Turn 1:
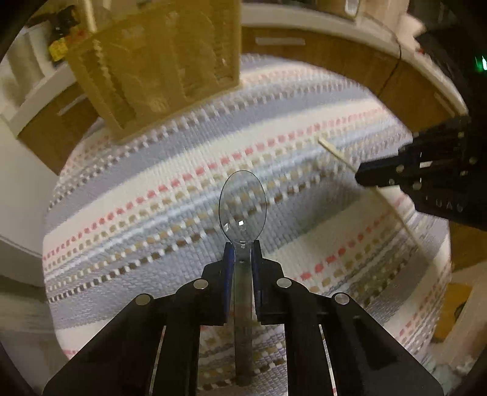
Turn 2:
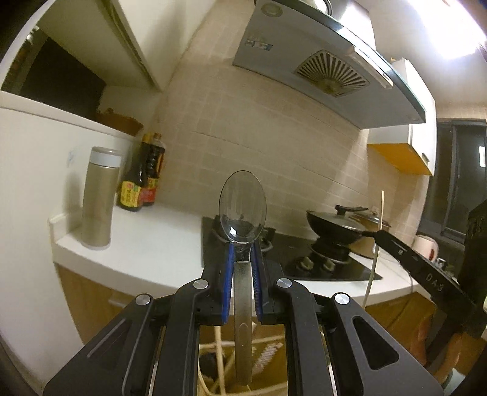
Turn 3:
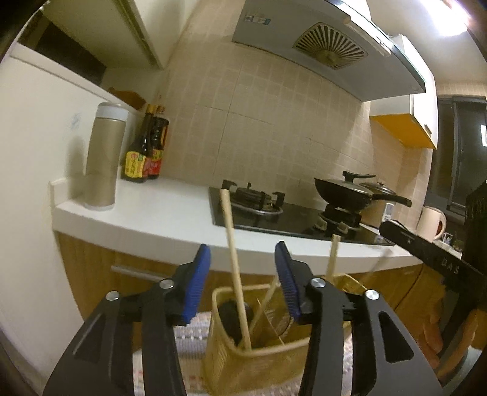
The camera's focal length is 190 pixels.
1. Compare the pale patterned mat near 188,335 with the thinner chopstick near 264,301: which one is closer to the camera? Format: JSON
{"result": "thinner chopstick"}
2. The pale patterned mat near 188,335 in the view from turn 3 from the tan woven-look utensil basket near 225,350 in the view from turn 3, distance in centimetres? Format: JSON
{"result_cm": 17.0}
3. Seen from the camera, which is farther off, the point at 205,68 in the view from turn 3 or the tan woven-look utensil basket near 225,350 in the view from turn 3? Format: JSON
{"result": "point at 205,68 in the view from turn 3"}
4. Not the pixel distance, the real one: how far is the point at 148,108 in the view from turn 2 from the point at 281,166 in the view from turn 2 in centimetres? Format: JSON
{"result_cm": 71.5}
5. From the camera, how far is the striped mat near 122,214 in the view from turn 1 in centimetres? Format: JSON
{"result_cm": 15.5}
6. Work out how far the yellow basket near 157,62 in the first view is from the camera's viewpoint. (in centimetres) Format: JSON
{"result_cm": 13.0}
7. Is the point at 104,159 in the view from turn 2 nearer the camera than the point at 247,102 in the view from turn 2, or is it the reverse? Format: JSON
{"result": "point at 104,159 in the view from turn 2"}
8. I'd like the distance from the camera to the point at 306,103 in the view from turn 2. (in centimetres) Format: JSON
{"result_cm": 89.2}
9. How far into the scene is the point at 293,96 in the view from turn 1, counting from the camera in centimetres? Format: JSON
{"result_cm": 22.2}
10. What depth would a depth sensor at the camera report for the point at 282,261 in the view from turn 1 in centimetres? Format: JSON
{"result_cm": 14.2}
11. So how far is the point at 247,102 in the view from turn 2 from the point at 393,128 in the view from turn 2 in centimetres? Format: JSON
{"result_cm": 90.2}
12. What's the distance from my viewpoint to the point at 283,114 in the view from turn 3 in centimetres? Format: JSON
{"result_cm": 85.7}
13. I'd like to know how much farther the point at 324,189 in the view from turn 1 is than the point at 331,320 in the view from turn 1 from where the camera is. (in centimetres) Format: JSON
{"result_cm": 11.2}
